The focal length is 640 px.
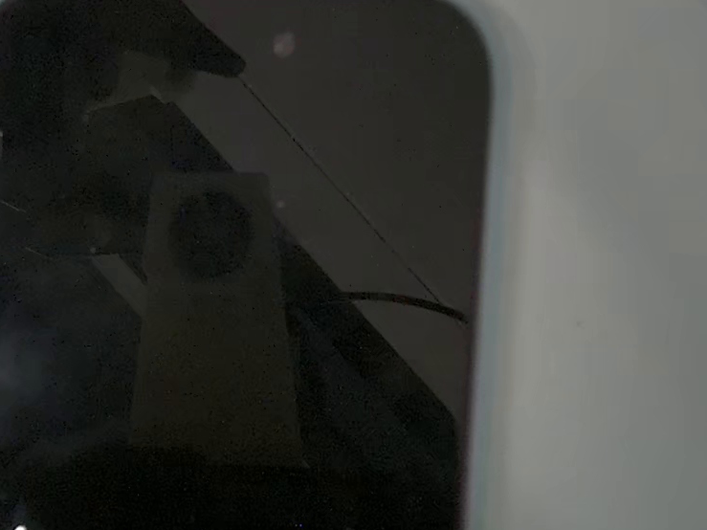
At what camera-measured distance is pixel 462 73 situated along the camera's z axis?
0.306 feet

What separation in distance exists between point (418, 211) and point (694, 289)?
4.6 centimetres

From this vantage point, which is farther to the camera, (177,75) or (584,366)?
(584,366)

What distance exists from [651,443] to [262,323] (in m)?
0.06

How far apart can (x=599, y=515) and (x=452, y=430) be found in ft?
0.10

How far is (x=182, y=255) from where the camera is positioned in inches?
3.39

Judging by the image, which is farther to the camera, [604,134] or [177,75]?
[604,134]

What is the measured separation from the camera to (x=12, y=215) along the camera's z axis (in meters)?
0.08

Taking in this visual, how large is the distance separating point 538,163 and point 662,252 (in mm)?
22

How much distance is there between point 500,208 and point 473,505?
4.2 centimetres

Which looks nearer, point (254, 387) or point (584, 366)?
point (254, 387)

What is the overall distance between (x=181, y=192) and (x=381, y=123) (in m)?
0.03

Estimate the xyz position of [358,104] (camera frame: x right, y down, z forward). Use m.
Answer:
(0.000, -0.020, 0.090)

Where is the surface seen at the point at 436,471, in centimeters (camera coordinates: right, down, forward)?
(1.0, 2.7, 9.6)

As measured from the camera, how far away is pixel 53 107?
0.08 meters

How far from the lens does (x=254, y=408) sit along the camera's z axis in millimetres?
90

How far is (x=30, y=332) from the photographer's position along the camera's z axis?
0.08 meters

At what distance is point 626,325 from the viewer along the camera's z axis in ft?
0.37

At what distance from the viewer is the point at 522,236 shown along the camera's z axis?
0.354 feet

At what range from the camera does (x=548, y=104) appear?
0.355ft

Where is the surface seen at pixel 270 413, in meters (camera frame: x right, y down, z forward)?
(-0.012, 0.019, 0.090)
